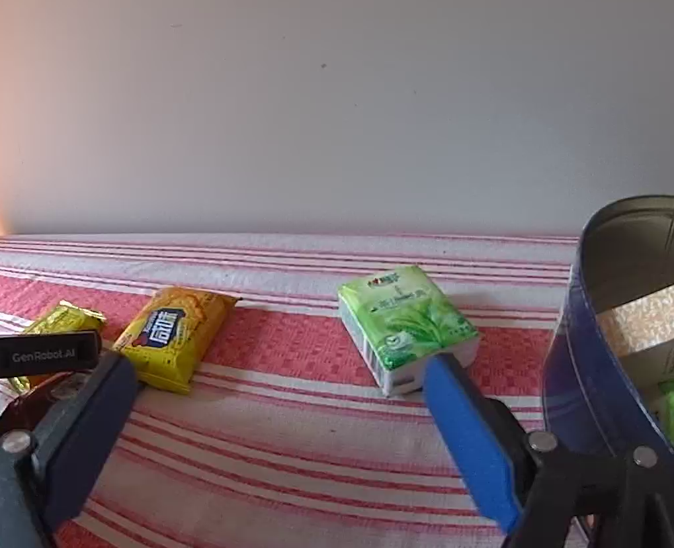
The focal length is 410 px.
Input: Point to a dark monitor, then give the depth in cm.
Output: Not in this picture
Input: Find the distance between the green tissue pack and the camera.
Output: 20.7cm
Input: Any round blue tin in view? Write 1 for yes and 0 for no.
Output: 1
